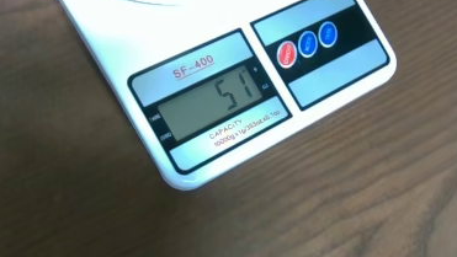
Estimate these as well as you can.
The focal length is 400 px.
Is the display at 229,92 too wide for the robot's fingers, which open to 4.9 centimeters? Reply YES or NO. NO
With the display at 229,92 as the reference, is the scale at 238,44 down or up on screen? up
